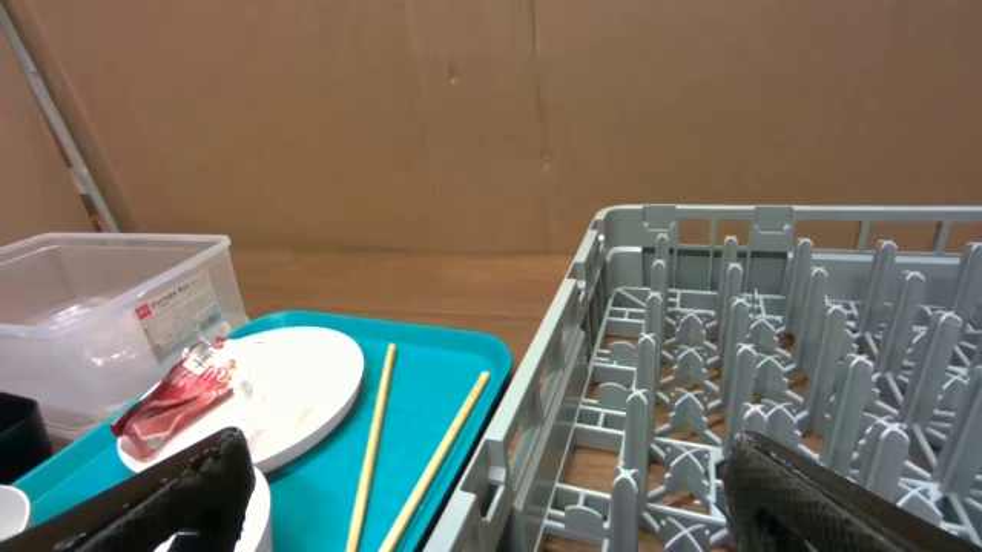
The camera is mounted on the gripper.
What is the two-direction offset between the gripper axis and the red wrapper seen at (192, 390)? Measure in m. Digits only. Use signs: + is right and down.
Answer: [-0.244, 0.185]
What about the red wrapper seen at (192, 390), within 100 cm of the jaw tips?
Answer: yes
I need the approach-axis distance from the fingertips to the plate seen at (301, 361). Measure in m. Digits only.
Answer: 0.310
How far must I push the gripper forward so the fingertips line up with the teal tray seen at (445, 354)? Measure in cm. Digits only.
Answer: 31.0
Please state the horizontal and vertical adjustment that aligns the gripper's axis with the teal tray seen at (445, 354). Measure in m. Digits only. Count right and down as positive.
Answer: [-0.039, 0.184]
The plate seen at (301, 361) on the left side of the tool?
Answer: yes
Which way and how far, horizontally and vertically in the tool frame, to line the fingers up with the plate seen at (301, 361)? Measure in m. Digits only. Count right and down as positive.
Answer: [-0.172, 0.191]
